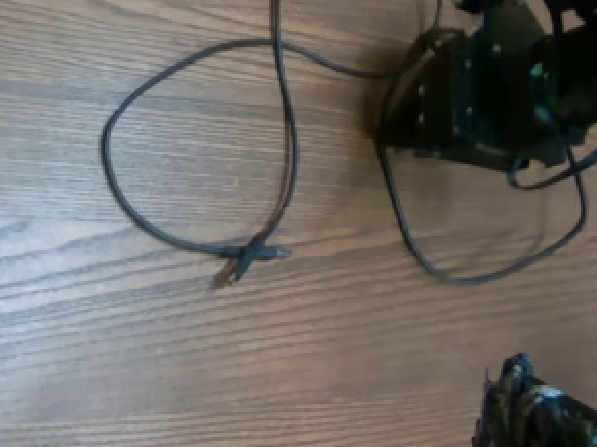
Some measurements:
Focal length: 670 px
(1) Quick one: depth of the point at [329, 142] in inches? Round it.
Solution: 20
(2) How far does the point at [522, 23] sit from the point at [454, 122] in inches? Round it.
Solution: 4
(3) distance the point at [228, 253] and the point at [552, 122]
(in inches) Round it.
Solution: 8
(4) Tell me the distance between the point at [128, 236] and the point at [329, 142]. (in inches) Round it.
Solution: 7
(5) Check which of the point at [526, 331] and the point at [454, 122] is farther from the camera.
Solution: point at [526, 331]
